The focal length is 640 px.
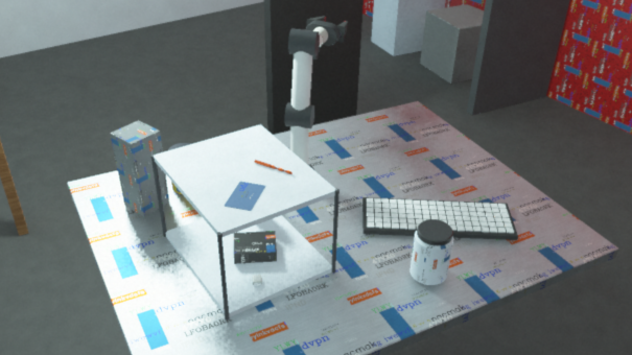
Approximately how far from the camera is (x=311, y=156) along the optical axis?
1.745 meters

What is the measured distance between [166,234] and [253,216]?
0.354 meters

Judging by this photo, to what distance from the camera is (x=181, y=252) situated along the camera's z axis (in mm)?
1388

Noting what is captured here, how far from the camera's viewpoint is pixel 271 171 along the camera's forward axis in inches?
50.83

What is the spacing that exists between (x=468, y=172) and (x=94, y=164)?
1.761m

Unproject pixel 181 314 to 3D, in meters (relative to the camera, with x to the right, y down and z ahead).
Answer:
(-0.262, 0.267, 1.250)

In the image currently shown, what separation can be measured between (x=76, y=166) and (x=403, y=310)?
196.6 centimetres

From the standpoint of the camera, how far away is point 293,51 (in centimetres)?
148.0

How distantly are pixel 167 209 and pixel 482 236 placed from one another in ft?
2.427

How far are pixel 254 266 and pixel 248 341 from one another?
197 millimetres

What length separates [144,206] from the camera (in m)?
1.495

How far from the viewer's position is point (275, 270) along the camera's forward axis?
1.341 m

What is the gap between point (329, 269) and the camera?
1.349 meters

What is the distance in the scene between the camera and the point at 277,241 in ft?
4.663

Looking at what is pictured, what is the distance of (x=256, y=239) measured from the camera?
1382mm

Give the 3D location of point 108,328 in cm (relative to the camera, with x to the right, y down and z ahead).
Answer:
(-65.1, 47.4, 202.7)

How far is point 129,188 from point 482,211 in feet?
2.721

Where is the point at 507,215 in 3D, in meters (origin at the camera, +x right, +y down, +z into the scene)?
(0.456, 0.091, 1.506)
